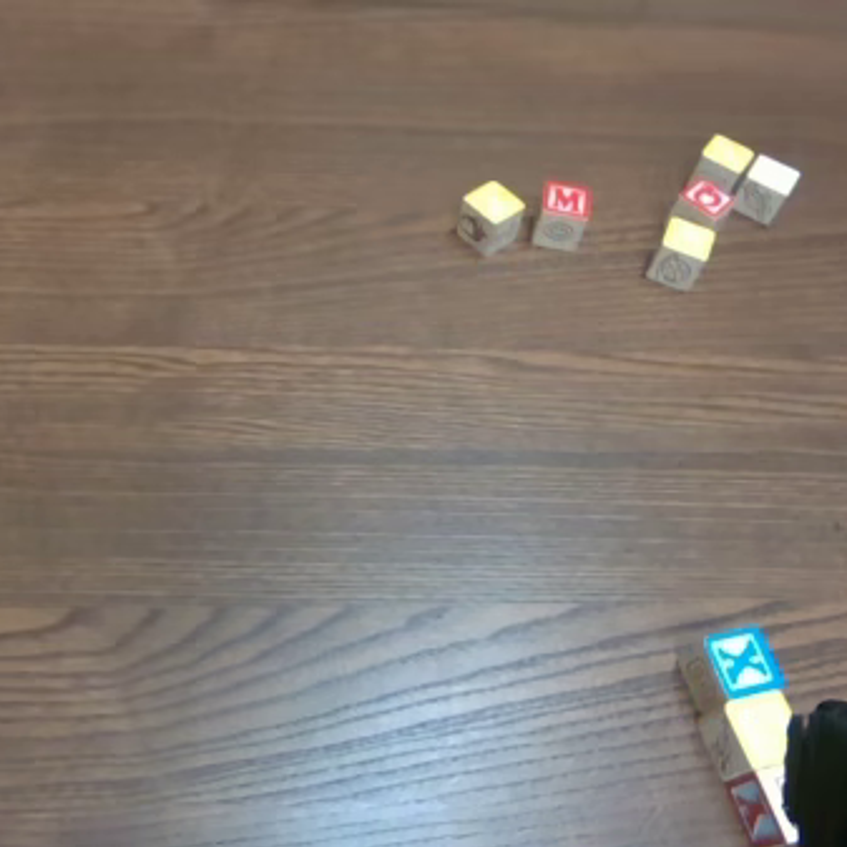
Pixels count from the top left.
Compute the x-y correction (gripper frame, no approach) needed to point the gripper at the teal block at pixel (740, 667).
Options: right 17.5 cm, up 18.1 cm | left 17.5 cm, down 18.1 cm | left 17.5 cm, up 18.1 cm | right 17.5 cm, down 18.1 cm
right 17.5 cm, down 18.1 cm
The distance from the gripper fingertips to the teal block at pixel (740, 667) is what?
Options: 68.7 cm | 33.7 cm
33.7 cm
